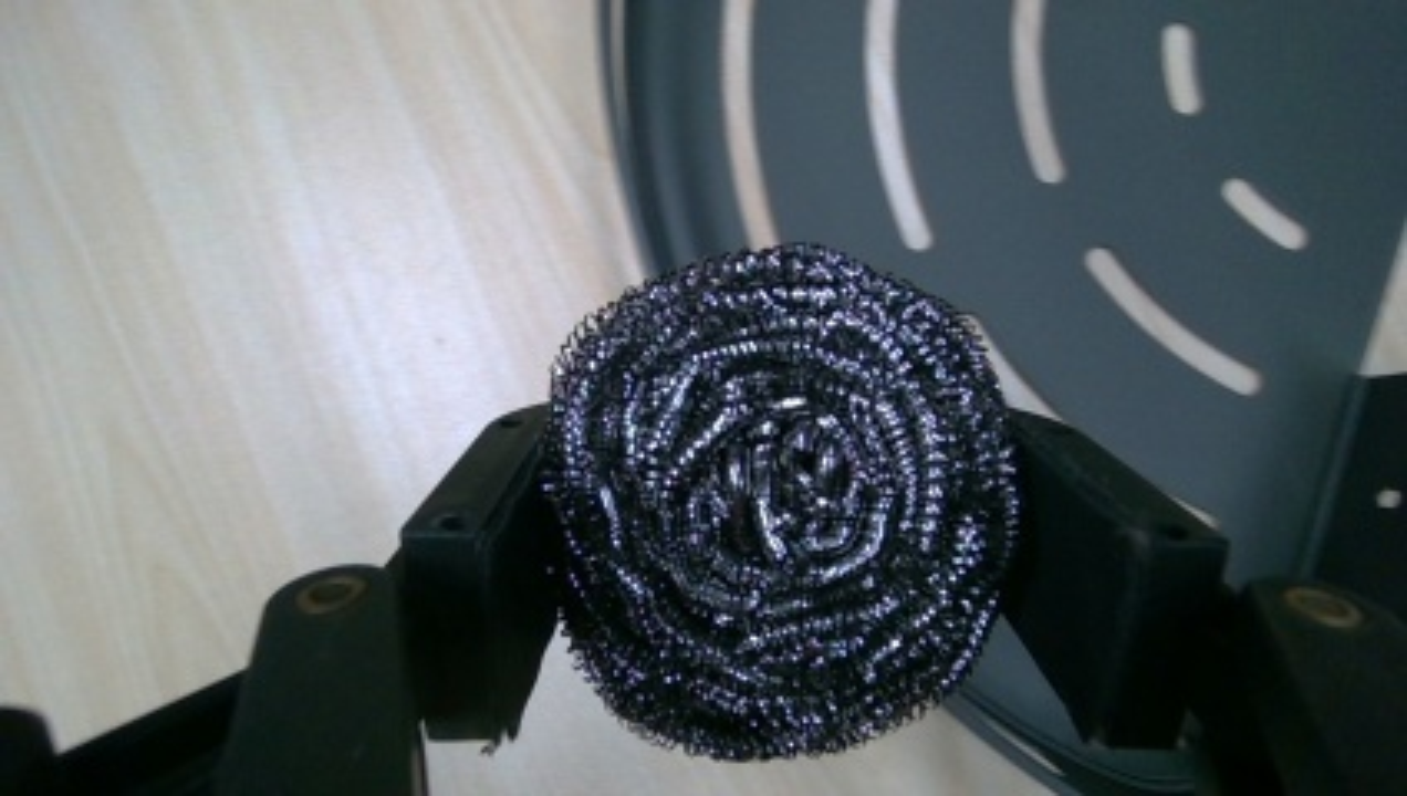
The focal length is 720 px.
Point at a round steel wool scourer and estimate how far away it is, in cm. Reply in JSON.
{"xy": [778, 469], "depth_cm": 7.8}
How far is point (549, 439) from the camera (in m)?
0.084
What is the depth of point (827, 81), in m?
0.202
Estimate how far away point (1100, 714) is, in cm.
7.1
